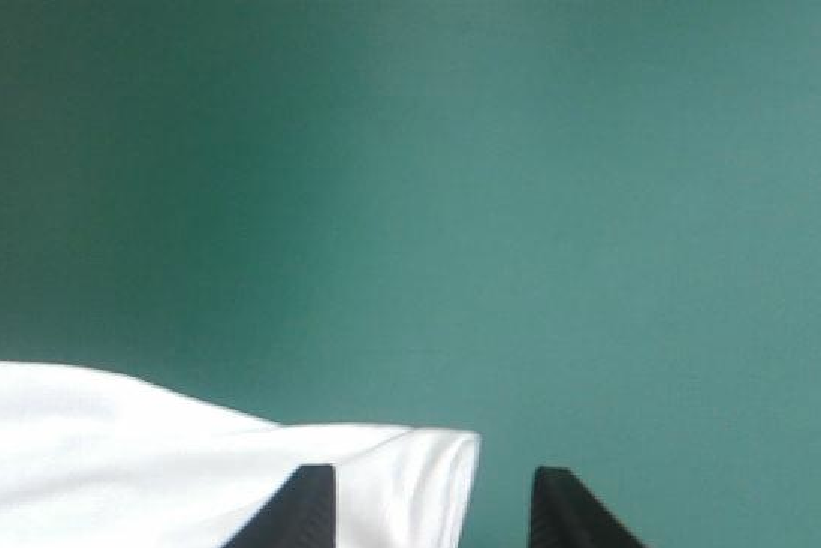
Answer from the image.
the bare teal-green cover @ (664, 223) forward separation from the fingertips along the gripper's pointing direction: 176 mm
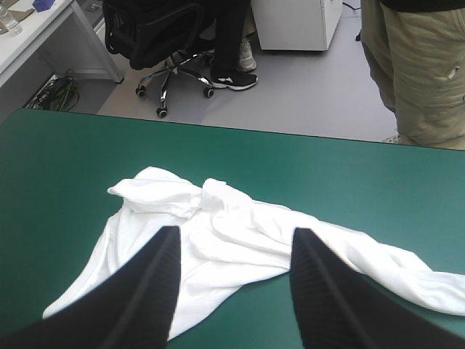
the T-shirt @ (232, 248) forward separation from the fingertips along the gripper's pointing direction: 349 mm
